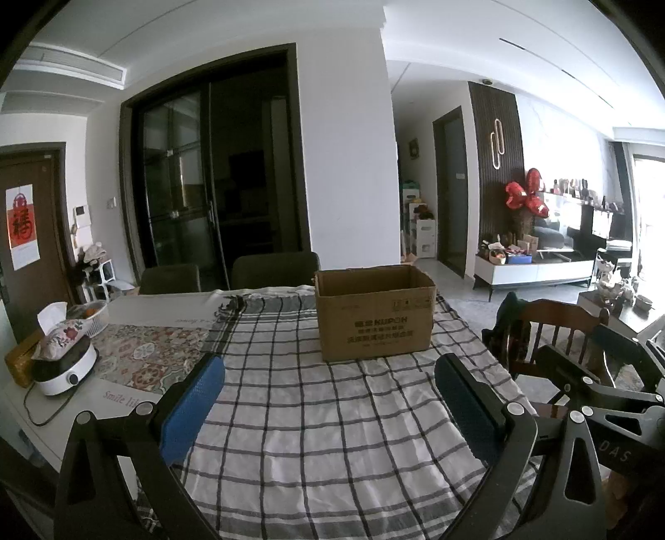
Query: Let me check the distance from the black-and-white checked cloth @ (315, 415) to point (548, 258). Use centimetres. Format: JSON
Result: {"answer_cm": 306.0}
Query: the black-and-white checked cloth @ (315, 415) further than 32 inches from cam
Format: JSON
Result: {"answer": false}
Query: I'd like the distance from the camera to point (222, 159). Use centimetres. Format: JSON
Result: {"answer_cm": 156.5}
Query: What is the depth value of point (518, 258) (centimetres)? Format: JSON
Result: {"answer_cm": 197.9}
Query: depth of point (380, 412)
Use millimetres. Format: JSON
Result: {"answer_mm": 362}
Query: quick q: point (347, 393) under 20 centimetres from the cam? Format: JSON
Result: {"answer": false}
